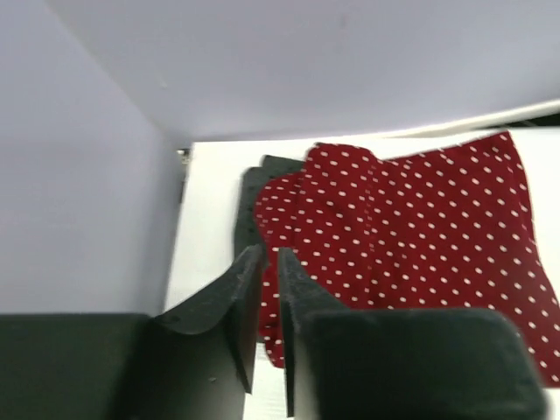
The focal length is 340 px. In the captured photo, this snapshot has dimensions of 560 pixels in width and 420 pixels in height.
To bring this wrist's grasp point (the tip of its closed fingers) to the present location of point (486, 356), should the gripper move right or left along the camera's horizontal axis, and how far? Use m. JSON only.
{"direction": "right", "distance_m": 0.025}

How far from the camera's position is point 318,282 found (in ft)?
0.329

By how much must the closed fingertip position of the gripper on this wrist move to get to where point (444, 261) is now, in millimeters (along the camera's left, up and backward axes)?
(-138, -22, -129)

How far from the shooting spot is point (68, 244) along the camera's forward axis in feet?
0.878

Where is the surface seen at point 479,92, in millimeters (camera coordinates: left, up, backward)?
(-199, 124, -342)

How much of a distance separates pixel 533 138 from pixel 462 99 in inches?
3.36

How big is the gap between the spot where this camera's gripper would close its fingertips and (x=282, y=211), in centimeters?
17.1

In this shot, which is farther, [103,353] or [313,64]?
[313,64]

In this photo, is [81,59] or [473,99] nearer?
[81,59]

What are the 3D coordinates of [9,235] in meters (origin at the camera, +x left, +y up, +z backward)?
(0.177, -0.013, -0.219)

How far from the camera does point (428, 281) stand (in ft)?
0.904

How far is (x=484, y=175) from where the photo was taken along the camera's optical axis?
0.298 m

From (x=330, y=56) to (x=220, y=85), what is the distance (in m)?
0.108

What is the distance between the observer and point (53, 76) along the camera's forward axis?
25.4cm

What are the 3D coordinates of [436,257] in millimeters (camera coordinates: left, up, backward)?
(-126, -35, -280)

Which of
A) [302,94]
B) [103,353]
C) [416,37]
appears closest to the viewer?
[103,353]

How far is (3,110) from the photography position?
21.5 centimetres

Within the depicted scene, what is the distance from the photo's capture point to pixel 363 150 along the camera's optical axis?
12.54 inches

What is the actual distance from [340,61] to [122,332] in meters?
0.311

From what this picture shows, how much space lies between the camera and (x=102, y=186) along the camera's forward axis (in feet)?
1.006

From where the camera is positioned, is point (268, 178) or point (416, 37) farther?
point (268, 178)

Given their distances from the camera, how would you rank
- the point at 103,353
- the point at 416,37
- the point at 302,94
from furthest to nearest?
the point at 302,94 > the point at 416,37 > the point at 103,353

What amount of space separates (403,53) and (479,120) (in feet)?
0.456

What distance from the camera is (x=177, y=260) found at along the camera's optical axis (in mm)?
366

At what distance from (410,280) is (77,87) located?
31.5 cm

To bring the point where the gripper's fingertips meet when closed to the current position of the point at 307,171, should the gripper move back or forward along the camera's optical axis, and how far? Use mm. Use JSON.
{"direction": "forward", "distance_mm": 168}

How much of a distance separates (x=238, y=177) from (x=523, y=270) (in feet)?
0.931
